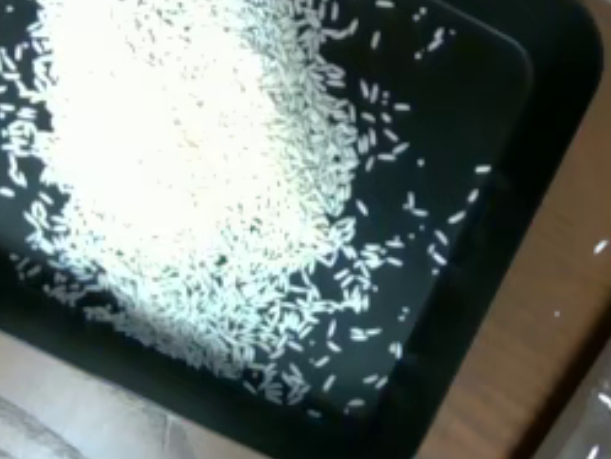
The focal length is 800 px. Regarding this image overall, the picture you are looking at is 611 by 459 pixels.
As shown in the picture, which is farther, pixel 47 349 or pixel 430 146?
pixel 430 146

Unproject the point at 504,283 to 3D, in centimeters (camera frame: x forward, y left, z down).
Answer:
(31.2, -7.8, 2.1)

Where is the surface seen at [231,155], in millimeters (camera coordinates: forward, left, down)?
(301, 28, -28)

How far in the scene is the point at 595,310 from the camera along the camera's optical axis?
0.315 m

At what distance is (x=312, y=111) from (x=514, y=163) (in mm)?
80

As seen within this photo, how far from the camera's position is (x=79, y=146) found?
0.972 ft

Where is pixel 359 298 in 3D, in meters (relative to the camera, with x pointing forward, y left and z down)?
(0.306, -0.021, 0.026)

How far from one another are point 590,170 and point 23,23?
0.223 meters

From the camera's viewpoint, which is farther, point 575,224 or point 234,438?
point 575,224

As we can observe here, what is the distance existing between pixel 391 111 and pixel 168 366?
0.129 meters

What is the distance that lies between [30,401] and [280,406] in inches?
3.74

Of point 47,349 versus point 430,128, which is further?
point 430,128

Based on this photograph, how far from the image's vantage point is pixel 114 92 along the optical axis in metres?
0.297

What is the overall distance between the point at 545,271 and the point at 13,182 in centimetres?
20.6

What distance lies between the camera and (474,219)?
0.308m

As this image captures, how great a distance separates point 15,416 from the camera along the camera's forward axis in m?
0.301

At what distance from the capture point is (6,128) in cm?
29.4

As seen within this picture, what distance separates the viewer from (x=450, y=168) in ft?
1.009

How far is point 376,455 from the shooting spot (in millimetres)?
294

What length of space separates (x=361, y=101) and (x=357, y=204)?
39 millimetres

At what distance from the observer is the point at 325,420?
1.003ft
